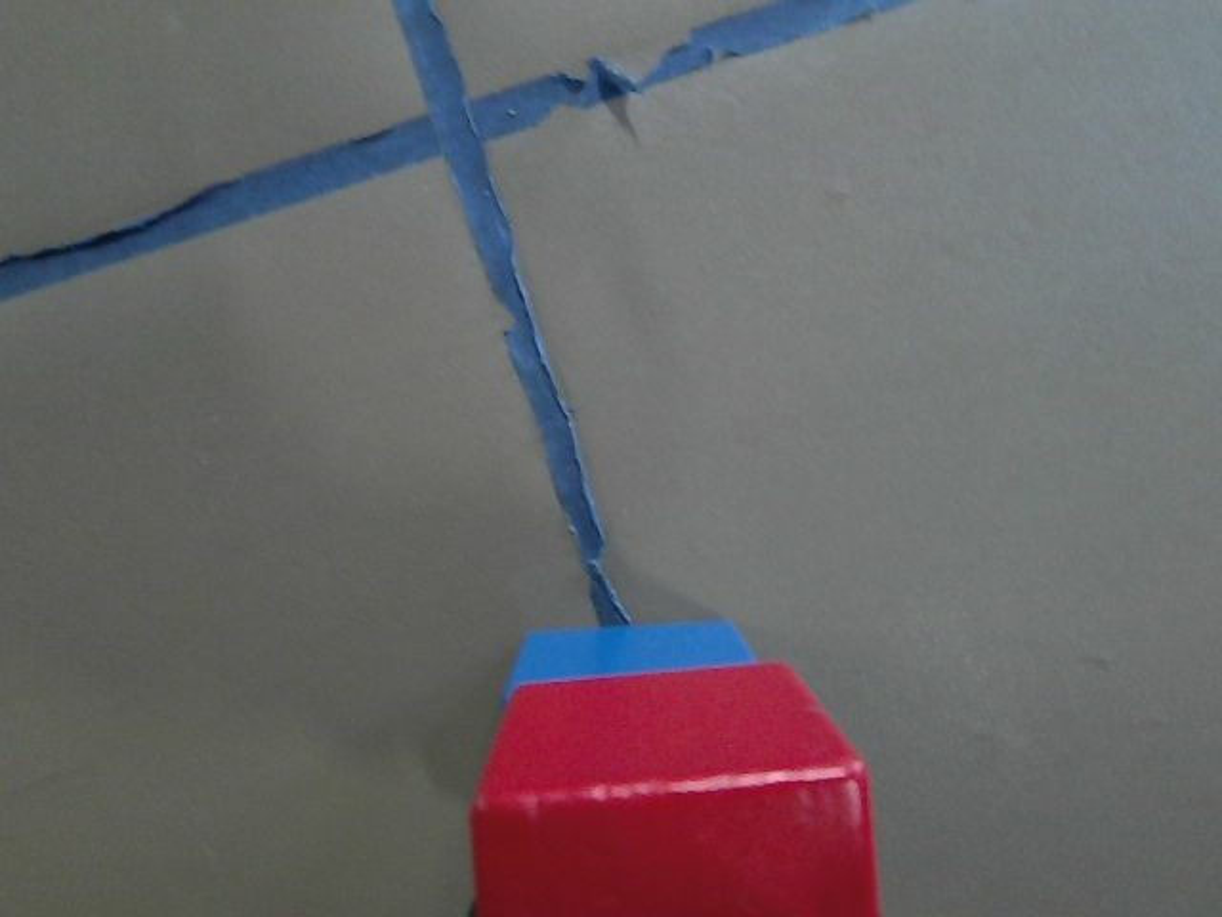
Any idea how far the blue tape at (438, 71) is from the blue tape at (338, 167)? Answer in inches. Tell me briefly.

The distance is about 1.3 in.

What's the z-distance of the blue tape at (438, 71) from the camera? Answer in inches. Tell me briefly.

8.1 in.

